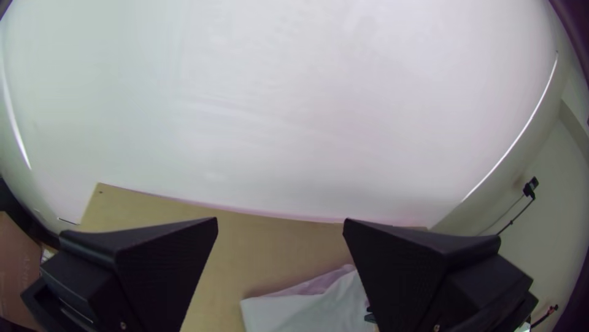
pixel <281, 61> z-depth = 11.6 in.
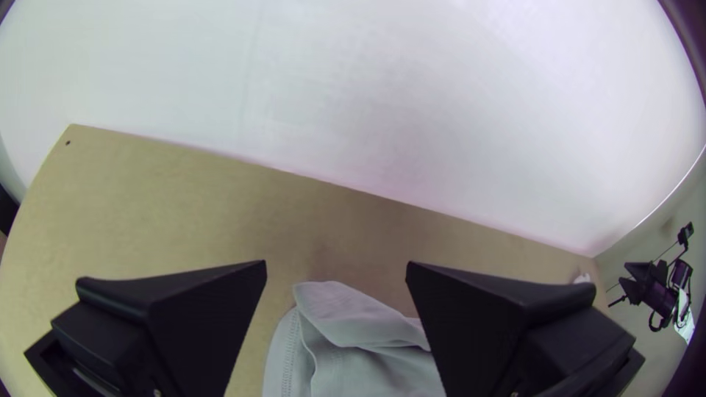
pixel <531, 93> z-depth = 6.1 in.
